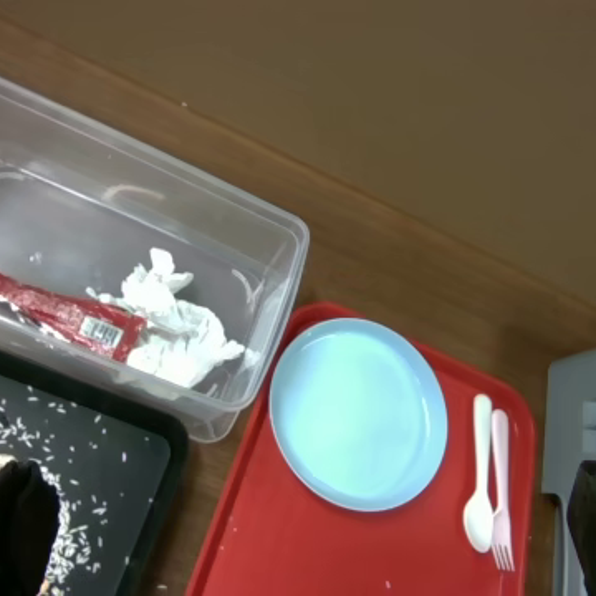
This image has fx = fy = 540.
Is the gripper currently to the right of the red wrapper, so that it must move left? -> yep
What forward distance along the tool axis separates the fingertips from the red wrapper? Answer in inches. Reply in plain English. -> Along the tool axis, the red wrapper sits beyond the tool tip by 13 in.
